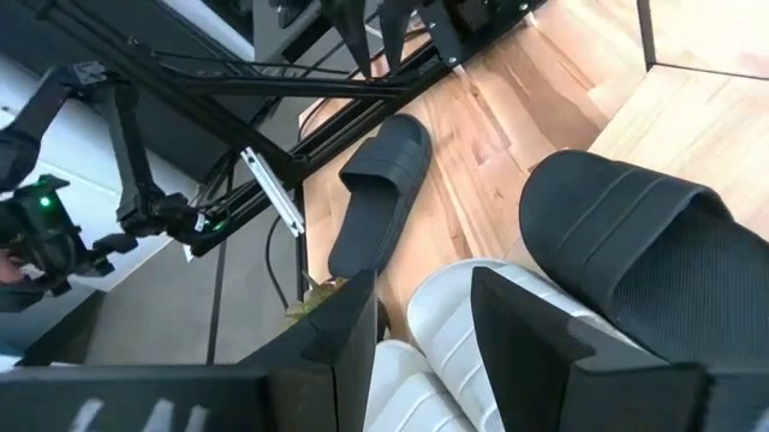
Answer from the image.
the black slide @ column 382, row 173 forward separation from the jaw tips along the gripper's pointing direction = 34 centimeters
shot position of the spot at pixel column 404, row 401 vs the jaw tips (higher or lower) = Lower
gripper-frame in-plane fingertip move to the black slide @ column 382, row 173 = Left by 2 centimeters and down by 6 centimeters
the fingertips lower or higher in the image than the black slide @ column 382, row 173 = Lower
